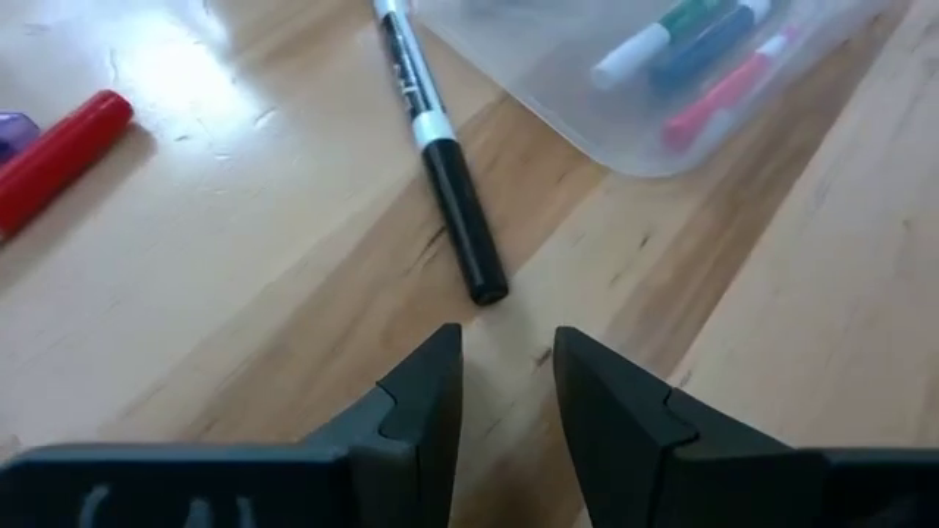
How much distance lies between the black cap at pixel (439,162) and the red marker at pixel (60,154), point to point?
Close to 103 mm.

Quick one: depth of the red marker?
128 mm from the camera.

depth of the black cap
Estimated at 134 mm.

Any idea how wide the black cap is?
About 11 mm across.

